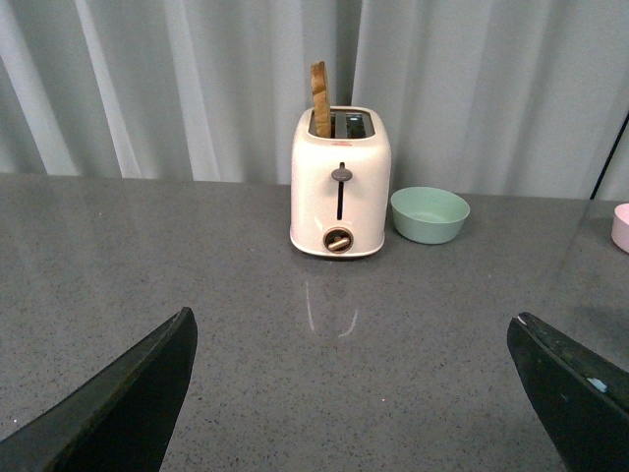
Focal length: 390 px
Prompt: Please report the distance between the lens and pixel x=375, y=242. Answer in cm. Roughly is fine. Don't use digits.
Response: Fifty-four centimetres

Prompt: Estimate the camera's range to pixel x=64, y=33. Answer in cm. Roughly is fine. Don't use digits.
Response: Sixty-six centimetres

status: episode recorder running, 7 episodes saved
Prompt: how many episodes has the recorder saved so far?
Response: The recorder has saved 7 episodes.

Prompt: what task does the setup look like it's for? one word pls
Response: Toasting

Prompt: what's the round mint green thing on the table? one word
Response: Bowl

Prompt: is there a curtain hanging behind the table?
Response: Yes, a pale grey curtain hangs behind the table.

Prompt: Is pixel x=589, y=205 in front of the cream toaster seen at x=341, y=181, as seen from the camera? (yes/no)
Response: No

